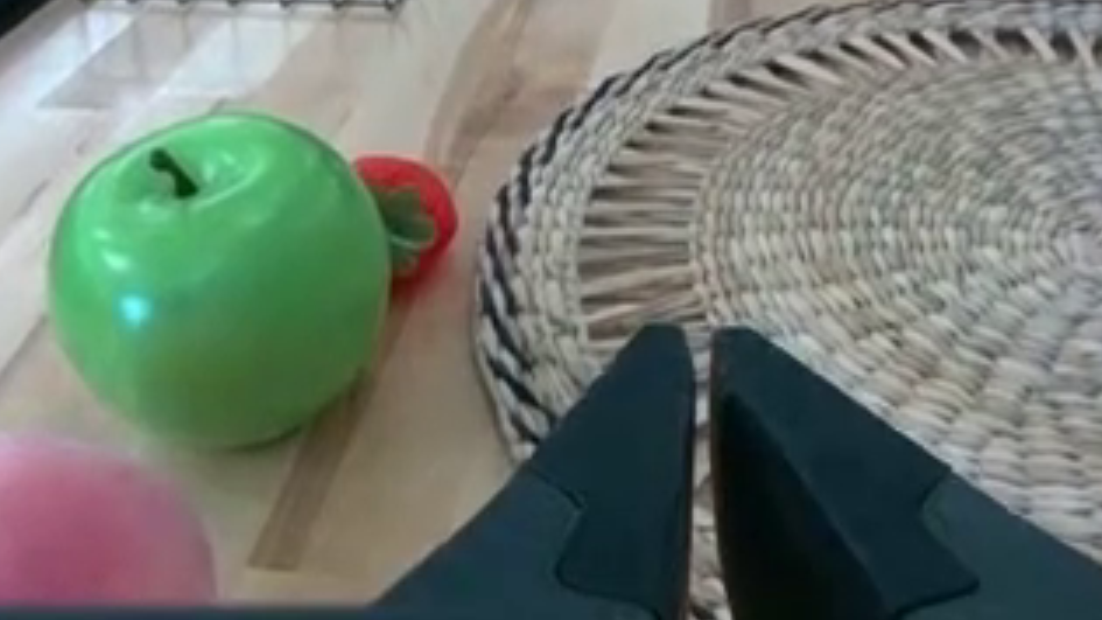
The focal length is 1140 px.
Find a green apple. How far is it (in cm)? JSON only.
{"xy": [218, 239], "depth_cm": 23.7}
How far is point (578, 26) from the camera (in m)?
0.449
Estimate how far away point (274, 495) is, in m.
0.238
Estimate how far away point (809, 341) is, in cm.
26.7
